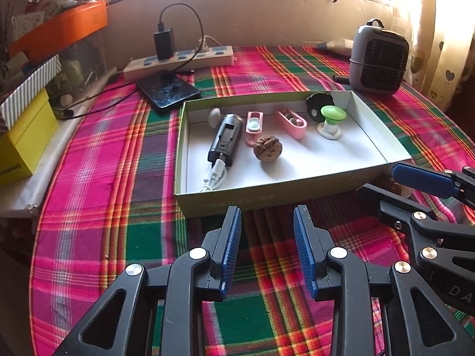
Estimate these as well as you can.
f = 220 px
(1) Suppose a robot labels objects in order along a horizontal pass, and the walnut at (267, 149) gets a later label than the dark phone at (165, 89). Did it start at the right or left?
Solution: Left
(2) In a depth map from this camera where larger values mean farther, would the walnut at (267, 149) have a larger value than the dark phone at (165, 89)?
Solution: No
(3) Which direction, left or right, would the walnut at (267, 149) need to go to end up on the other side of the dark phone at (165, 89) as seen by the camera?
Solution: Left
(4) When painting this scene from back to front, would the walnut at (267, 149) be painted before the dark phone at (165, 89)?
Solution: No
